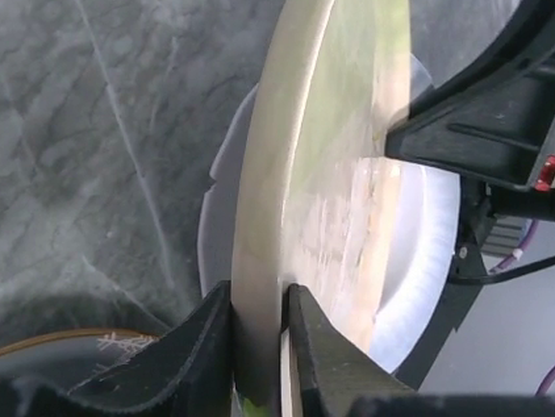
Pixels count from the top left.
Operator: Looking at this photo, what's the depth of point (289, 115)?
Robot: 115 millimetres
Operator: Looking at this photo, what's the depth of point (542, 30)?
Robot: 251 millimetres
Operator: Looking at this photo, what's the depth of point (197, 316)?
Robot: 112 millimetres
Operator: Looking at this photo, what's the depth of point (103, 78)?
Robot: 225 millimetres
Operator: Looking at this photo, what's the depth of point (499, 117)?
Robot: 255 millimetres
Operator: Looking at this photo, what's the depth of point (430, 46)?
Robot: 381 millimetres
